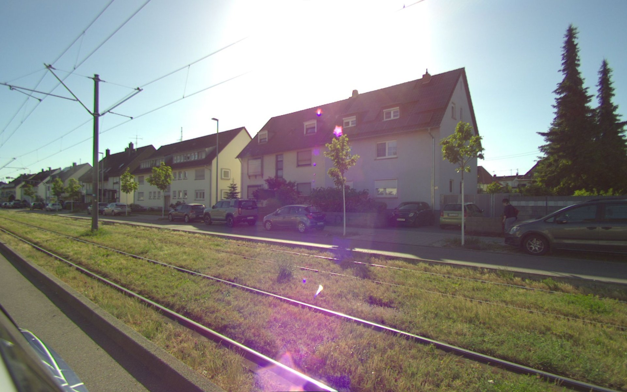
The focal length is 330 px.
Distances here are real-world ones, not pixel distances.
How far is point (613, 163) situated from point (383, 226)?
15.4 metres

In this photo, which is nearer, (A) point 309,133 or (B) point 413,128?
(B) point 413,128

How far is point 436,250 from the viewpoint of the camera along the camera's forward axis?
35.2 ft

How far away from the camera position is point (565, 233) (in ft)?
31.5

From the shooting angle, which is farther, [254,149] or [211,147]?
[211,147]

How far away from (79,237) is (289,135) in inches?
896

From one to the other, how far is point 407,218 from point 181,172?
3613 cm

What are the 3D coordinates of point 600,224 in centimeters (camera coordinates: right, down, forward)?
(812, 81, 908)

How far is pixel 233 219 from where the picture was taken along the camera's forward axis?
20.6 meters

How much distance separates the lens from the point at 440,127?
72.8ft

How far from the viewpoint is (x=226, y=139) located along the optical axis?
44.1m

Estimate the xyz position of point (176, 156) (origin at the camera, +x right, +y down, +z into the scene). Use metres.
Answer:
(-19.19, -5.39, 47.42)

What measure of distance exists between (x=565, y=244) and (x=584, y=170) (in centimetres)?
1664

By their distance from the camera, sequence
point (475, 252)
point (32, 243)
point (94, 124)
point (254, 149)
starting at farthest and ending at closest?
1. point (254, 149)
2. point (94, 124)
3. point (32, 243)
4. point (475, 252)

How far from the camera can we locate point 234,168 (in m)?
43.4

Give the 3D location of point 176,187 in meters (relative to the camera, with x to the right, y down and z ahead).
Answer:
(-18.76, -1.11, 46.42)

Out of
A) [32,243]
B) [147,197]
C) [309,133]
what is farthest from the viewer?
[147,197]

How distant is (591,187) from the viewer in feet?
69.8

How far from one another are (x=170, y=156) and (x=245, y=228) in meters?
35.9

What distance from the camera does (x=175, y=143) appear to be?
56535 millimetres

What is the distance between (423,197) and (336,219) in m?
6.84

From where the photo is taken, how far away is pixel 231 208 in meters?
20.9

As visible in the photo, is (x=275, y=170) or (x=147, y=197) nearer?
(x=275, y=170)
